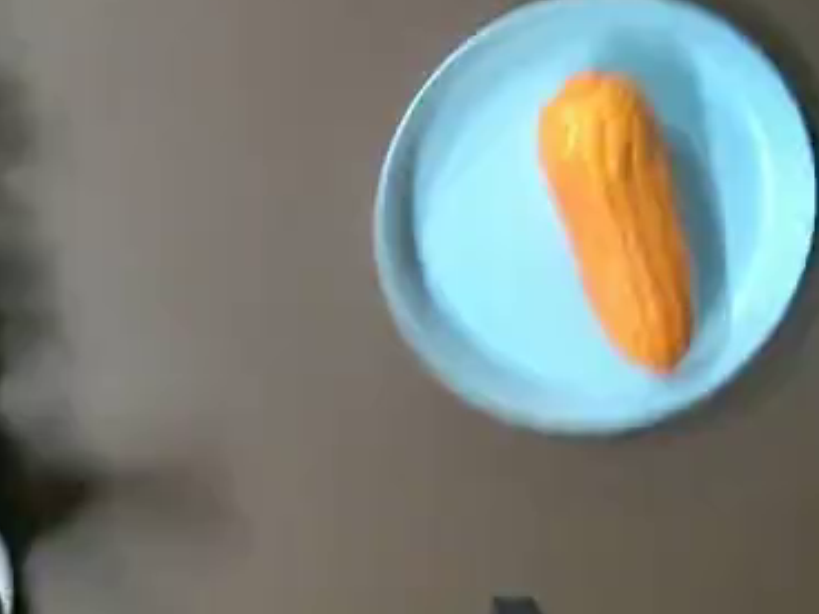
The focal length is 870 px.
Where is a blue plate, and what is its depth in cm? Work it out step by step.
Position in the image: (484, 292)
Edge pixels: (435, 373), (758, 50)
Span in the image = √((758 - 435)² + (373 - 50)²) = 457 px
Physical span ≈ 19.1 cm
Depth = focal length · physical span / span in the image = 870 · 19.1 / 457 = 36.4 cm
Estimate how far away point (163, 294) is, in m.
0.396
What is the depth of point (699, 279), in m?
0.385
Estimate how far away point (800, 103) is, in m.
0.370
